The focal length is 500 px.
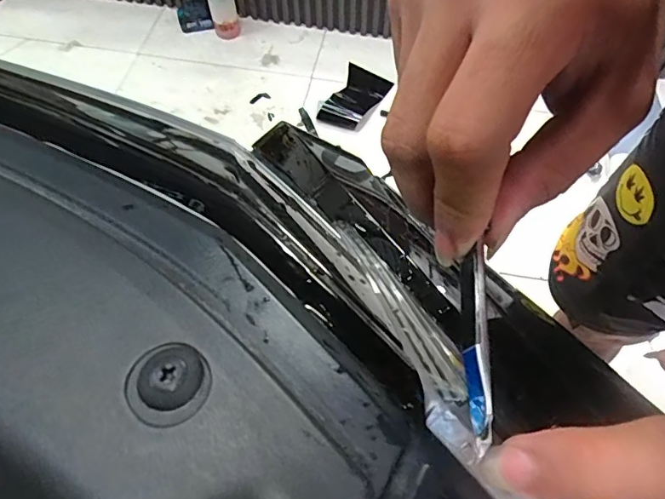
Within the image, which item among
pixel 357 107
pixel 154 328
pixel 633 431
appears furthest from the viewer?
pixel 357 107

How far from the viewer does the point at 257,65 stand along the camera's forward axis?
64.69 inches

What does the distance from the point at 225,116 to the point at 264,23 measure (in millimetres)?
386

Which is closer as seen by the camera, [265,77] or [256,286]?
[256,286]

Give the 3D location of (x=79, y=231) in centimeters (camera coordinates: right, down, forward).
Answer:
(-8.7, -0.7, 17.8)

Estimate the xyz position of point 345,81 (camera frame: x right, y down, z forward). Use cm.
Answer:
(4.4, -55.7, 161.8)

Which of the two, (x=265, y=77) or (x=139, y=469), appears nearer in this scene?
(x=139, y=469)

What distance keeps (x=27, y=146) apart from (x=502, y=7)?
0.181 m

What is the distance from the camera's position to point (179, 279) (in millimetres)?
165

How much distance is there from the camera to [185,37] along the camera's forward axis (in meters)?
1.676

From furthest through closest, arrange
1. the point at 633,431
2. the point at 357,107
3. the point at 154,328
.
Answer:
the point at 357,107 > the point at 154,328 > the point at 633,431

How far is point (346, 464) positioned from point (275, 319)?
4.7 centimetres

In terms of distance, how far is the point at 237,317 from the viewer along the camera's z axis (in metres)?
0.158

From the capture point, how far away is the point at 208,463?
0.129 m

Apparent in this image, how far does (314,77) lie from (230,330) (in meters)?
1.589

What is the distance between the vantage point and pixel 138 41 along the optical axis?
1706 millimetres

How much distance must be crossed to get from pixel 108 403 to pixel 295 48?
168.3 centimetres

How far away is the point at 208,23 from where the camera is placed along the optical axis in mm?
1693

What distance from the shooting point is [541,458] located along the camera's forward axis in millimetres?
131

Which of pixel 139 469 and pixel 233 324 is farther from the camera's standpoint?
pixel 233 324

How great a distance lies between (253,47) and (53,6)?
0.738 metres

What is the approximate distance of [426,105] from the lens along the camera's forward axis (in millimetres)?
138

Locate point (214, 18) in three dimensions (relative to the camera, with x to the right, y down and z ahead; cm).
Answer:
(-39.3, -77.2, 163.6)
